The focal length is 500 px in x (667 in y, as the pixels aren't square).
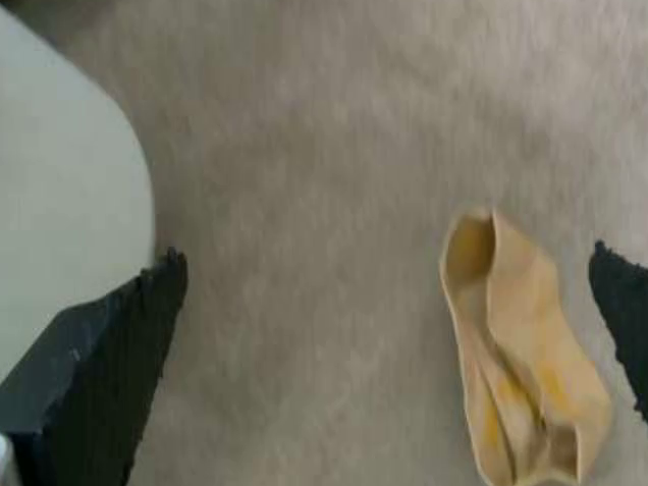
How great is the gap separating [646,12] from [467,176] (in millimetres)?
229

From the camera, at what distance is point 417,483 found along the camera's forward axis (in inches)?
16.07

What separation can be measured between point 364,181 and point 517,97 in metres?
0.170

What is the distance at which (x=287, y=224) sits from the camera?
524 millimetres

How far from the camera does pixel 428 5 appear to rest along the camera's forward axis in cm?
57.1

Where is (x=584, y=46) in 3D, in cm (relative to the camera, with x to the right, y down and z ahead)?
(27.1, -15.3, 50.3)

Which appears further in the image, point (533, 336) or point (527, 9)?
point (527, 9)

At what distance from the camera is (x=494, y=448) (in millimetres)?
369

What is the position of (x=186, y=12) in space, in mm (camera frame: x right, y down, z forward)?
(-175, -224, 663)

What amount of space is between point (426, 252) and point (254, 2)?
0.342 metres

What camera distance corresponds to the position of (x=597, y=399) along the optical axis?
0.391m

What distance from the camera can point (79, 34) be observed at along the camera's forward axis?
712 mm

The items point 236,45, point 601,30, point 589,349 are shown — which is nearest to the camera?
point 589,349

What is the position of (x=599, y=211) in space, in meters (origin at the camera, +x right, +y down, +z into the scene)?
(0.255, -0.022, 0.443)

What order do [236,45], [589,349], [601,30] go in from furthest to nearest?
1. [236,45]
2. [601,30]
3. [589,349]

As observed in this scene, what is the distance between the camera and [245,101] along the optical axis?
594mm

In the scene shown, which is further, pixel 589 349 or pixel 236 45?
pixel 236 45

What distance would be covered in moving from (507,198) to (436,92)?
0.396 ft

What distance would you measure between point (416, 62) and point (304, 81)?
0.421 ft

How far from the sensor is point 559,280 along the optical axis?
16.97 inches

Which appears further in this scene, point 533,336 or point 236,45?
point 236,45

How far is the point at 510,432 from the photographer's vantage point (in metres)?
0.390

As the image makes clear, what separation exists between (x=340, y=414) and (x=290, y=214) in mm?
169
